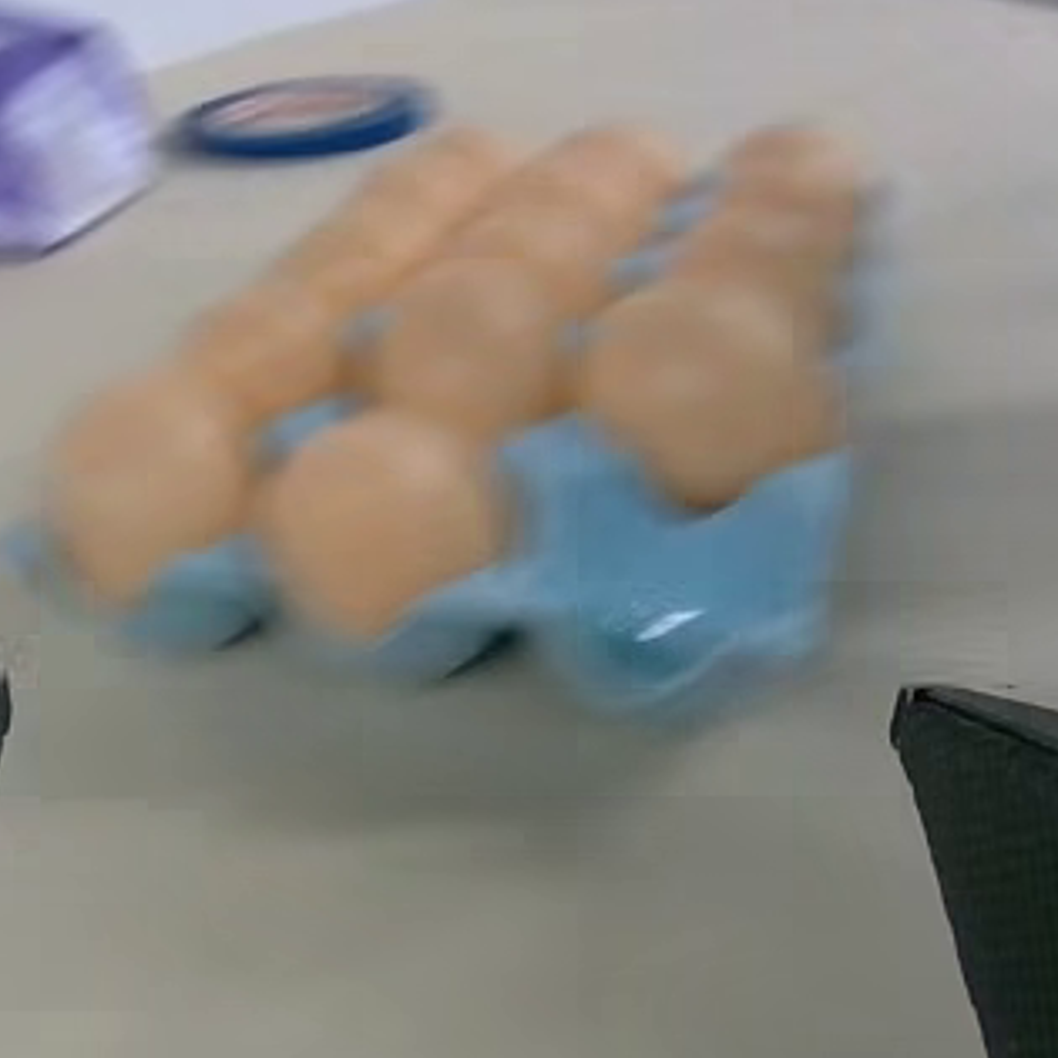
Edge to edge, how wide is the egg located at (387, 508)? Give it in mm.
The egg located at (387, 508) has a width of 37 mm.

Guess how far the egg located at (387, 508) is from the lens. Give it in mm.
By my estimate, the egg located at (387, 508) is 201 mm from the camera.

